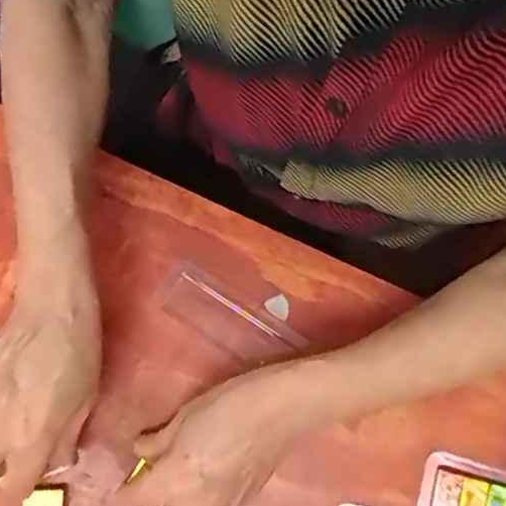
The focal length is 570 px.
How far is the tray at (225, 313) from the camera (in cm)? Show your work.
Edge pixels: (170, 277), (295, 354)
Physical size ≈ 10.3 cm
Size in the image = √((295 - 170)² + (354 - 277)²) = 147 px
Distance from the camera = focal length × physical size / size in the image = 570 × 10.3 / 147 = 39.9 cm
